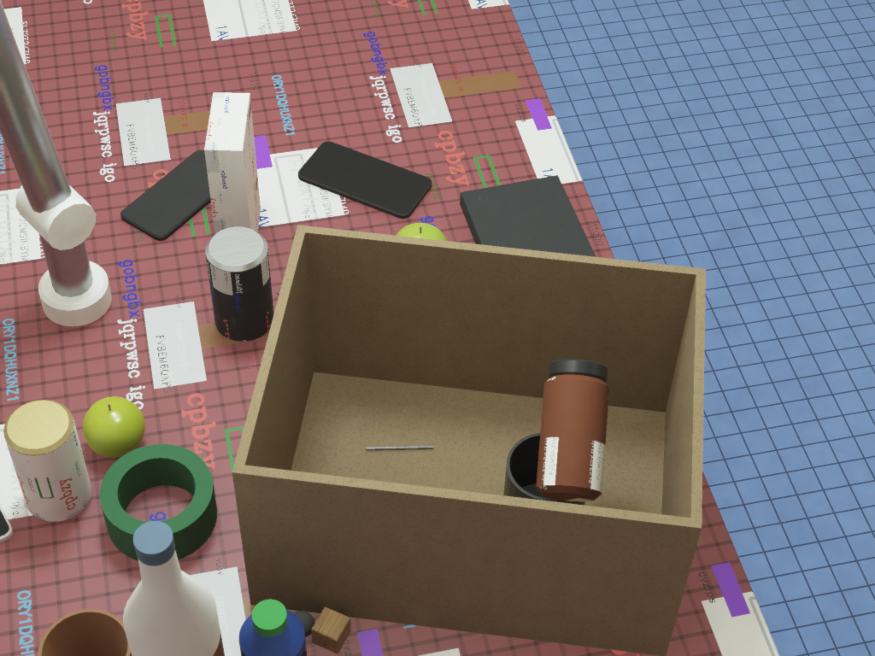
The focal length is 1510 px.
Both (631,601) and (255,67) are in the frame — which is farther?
(255,67)

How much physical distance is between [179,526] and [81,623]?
14.0 cm

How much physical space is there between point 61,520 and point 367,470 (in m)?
0.311

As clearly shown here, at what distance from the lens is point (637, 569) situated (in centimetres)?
132.6

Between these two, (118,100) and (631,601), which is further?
(118,100)

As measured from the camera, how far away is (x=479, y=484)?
1553 millimetres

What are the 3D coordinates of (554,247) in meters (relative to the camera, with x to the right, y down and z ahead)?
(0.136, -0.093, 1.750)

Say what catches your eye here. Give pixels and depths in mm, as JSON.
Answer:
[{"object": "block", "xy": [331, 629], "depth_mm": 1413}]

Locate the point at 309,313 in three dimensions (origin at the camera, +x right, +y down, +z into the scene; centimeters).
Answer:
(-13.2, -1.5, 156.8)

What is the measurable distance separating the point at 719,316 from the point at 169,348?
127.2 centimetres

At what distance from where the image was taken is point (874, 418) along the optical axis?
2520 mm

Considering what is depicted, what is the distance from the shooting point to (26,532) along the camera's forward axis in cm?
150.7

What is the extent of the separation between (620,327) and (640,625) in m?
0.305

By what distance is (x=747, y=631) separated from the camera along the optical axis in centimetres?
145.2

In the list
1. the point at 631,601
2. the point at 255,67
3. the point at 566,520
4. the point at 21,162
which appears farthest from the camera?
the point at 255,67

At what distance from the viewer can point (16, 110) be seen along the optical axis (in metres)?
1.449

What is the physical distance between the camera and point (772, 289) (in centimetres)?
270.5

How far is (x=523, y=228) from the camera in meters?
1.768
